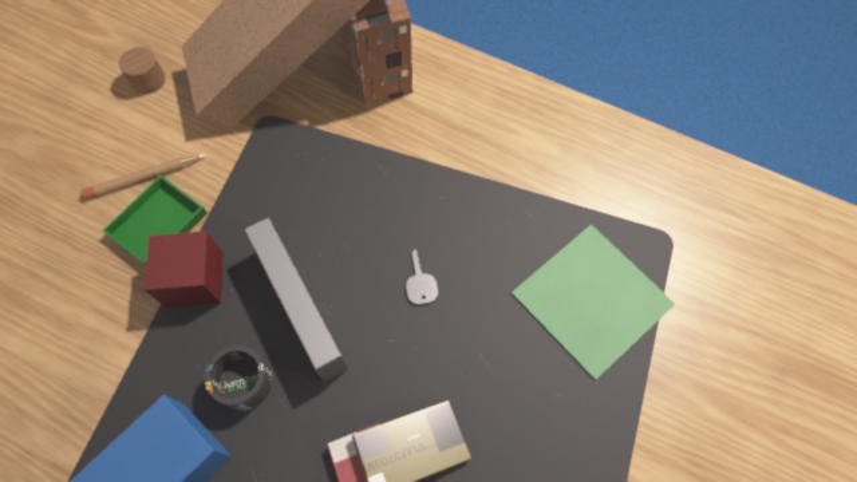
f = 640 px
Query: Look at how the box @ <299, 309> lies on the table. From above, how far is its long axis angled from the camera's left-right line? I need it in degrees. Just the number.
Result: 60
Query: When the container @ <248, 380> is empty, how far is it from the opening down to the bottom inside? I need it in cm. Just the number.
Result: 3
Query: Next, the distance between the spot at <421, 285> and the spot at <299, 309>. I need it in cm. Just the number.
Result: 12
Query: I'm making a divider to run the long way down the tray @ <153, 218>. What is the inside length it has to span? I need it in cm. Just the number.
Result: 7
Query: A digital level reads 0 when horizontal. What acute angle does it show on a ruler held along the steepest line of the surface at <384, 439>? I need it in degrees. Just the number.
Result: 14
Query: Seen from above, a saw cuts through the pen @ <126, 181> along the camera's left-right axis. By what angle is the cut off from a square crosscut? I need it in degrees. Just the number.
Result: 67
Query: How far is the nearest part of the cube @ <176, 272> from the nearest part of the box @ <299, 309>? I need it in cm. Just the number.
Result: 3
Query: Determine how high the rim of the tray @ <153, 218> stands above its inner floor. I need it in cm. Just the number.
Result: 1
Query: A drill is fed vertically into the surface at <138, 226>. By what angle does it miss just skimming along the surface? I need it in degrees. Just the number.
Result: 90
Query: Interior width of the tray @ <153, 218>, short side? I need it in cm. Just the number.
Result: 5
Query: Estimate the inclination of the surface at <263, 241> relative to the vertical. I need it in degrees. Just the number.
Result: 90
